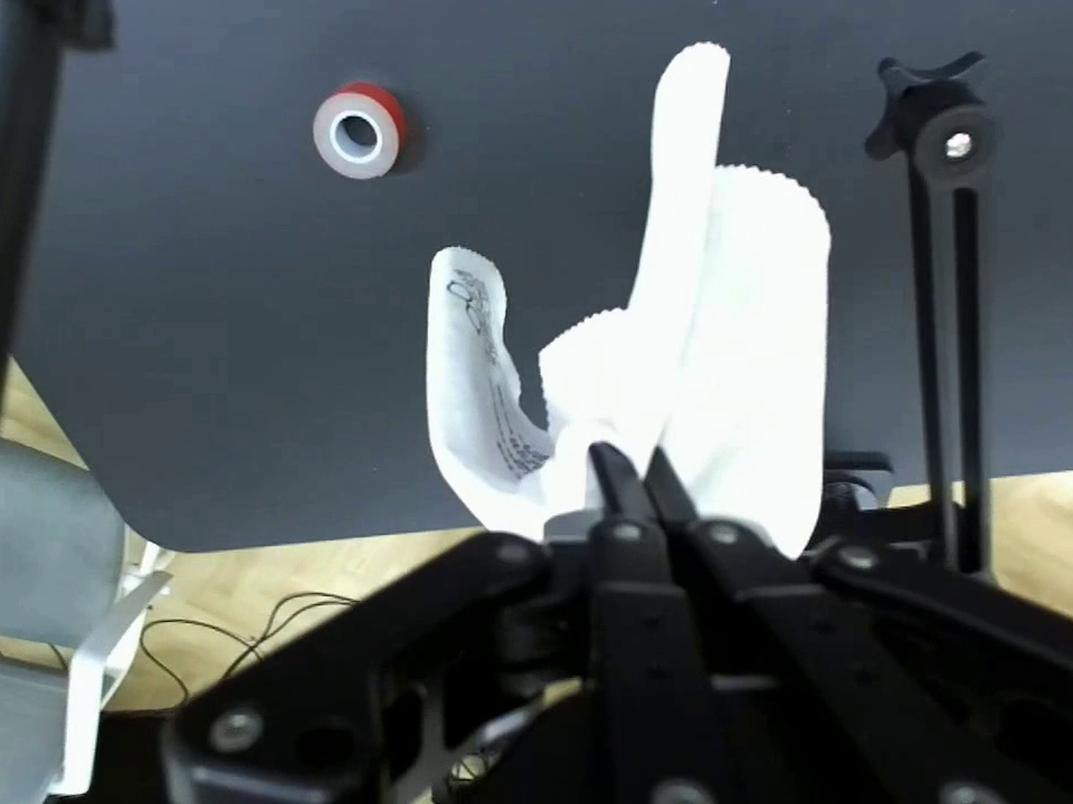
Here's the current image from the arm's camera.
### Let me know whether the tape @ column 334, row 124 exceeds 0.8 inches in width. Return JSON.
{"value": true}

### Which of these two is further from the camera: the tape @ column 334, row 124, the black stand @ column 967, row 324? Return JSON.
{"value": "tape"}

